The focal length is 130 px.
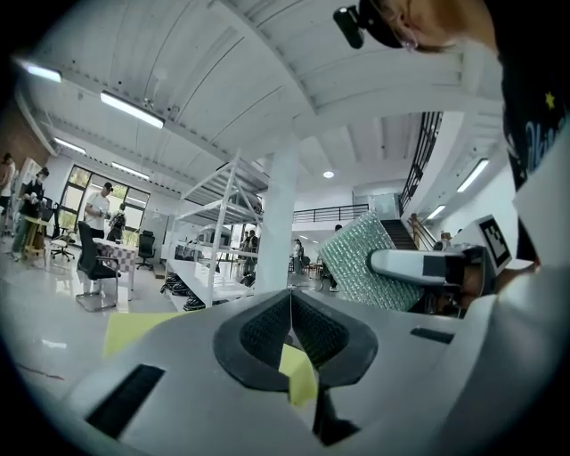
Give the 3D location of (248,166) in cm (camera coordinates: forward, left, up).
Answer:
(135.9, 42.2, 64.3)

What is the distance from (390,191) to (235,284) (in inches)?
350.73

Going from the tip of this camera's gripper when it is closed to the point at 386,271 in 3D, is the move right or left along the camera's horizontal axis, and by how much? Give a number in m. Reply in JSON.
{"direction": "right", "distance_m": 0.085}

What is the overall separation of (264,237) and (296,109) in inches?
71.85

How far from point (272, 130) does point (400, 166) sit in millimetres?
6261

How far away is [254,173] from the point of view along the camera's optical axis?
1445mm

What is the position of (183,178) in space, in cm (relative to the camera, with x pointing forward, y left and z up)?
(347.6, 330.8, 150.1)

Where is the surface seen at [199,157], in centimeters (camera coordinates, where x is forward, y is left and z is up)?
(267.6, 213.5, 166.0)

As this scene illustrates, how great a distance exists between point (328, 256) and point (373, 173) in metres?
7.223

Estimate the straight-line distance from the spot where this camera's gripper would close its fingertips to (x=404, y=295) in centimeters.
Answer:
11.3

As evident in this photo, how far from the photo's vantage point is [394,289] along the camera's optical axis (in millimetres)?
108

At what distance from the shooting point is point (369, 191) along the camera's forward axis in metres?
7.276

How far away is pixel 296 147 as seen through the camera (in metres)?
1.664

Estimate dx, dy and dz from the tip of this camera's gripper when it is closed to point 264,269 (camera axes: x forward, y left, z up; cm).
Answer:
(114.8, 23.9, -37.0)

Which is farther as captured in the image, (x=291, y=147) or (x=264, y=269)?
(x=291, y=147)

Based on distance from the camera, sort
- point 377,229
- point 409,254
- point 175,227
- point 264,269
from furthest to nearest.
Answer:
point 175,227 → point 264,269 → point 377,229 → point 409,254

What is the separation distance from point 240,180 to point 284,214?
2.434ft

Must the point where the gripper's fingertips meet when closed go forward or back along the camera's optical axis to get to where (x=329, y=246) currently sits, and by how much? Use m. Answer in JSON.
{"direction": "forward", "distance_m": 0.042}

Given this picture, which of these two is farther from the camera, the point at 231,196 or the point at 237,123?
the point at 237,123

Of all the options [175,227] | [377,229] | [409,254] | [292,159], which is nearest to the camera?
[409,254]

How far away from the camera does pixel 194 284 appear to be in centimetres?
120.0

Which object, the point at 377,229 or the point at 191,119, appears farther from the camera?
the point at 191,119

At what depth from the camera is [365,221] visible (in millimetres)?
136

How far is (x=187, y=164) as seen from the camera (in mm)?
2922

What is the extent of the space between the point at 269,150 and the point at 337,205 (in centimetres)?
620.9

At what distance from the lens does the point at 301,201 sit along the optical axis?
8.121 metres

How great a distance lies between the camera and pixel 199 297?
0.979 metres
